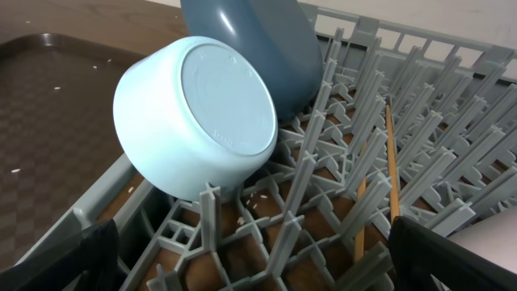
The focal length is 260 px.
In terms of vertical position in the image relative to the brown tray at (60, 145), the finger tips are further down.
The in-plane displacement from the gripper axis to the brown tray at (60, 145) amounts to 213 millimeters to the left and 47 millimeters down.
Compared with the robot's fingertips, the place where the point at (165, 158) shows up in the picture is higher.
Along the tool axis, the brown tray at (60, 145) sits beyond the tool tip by 182 millimeters.
